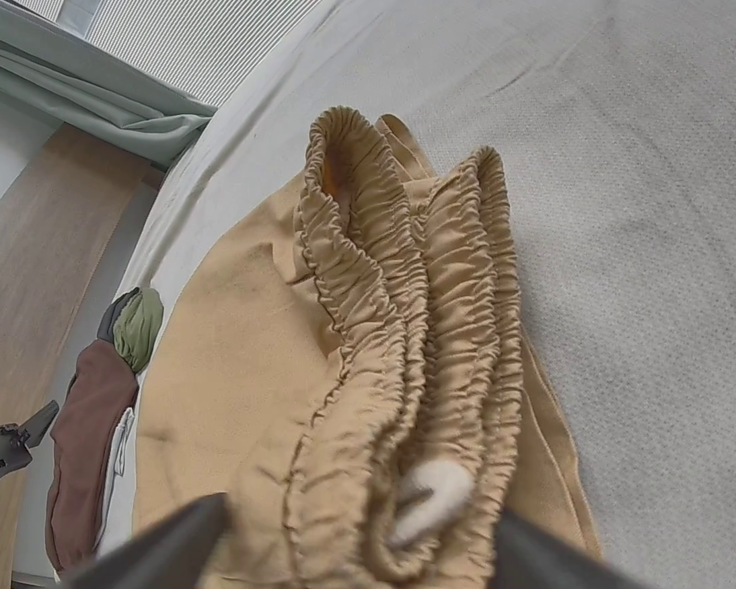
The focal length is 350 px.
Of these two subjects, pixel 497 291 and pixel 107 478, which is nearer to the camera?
pixel 497 291

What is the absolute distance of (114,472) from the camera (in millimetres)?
340

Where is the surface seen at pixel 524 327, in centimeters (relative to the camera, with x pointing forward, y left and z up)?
(11.0, -5.2, -1.0)

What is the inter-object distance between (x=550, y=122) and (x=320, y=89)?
30.7 cm

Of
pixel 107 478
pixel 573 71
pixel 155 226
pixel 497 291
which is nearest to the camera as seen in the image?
pixel 497 291

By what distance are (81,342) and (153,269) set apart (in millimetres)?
499

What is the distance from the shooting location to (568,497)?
76 mm

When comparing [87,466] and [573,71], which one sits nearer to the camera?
[573,71]

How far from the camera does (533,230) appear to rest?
0.122 metres

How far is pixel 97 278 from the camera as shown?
0.895 meters

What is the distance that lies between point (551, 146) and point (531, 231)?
4.1 centimetres

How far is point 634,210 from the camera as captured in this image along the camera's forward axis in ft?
0.318

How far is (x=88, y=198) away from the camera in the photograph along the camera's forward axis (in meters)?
0.958

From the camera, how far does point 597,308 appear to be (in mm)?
95

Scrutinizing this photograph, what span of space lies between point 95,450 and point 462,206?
50.6 centimetres

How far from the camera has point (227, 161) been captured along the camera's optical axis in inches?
20.50

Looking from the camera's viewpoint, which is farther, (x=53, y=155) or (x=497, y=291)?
(x=53, y=155)

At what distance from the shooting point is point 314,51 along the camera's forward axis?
488mm

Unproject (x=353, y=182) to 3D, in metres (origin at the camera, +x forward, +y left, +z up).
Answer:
(0.126, 0.005, 0.041)

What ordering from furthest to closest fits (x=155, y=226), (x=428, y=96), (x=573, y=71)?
(x=155, y=226)
(x=428, y=96)
(x=573, y=71)

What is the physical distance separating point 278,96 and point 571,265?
0.523m

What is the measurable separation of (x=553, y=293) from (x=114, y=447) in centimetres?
48.6

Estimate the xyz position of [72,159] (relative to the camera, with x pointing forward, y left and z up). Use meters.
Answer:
(0.943, 1.030, 0.500)
